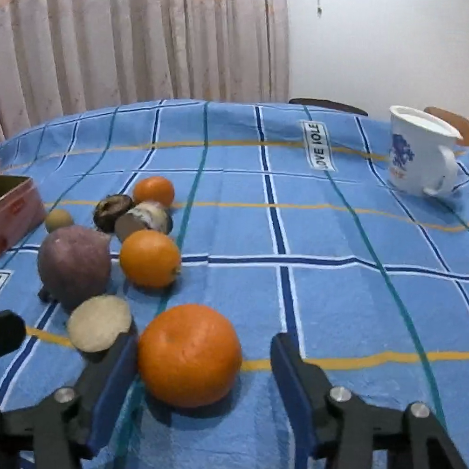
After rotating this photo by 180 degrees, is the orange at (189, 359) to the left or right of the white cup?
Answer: right
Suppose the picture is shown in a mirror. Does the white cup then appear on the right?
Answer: no
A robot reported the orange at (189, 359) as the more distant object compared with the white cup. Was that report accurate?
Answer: no
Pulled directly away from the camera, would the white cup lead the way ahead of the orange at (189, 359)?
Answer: yes
